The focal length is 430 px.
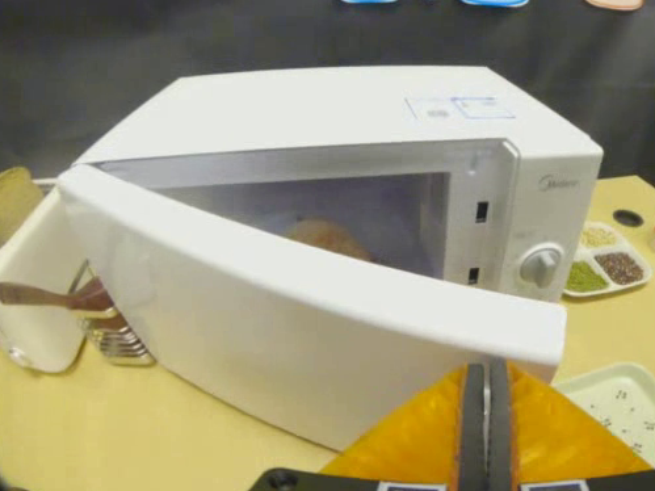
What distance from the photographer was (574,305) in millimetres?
466

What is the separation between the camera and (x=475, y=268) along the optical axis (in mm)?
388

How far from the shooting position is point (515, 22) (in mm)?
607

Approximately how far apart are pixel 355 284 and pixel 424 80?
361mm

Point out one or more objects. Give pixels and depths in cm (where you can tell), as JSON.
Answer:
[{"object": "empty pale tray", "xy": [633, 403], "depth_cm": 32.7}, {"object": "toaster", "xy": [7, 277]}, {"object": "wooden table", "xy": [171, 462]}, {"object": "white microwave", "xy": [381, 121], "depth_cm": 32.6}]

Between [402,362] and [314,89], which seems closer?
[402,362]

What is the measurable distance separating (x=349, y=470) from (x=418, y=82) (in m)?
0.44

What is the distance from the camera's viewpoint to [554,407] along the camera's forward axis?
10.1cm

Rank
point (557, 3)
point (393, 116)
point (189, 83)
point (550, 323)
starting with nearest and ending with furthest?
point (550, 323), point (393, 116), point (189, 83), point (557, 3)

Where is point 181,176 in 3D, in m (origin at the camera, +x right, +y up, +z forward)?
(-0.113, 0.052, 0.300)

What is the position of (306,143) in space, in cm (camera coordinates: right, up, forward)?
(-1.7, 8.0, 29.4)

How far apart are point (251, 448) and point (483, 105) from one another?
448 millimetres

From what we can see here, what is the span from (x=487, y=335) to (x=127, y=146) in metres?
0.32

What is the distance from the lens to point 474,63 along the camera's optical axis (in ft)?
2.16

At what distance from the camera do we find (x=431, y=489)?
0.07m

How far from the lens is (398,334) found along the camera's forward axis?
0.516 ft

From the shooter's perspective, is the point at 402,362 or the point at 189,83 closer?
the point at 402,362

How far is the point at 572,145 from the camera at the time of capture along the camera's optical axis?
0.898 feet
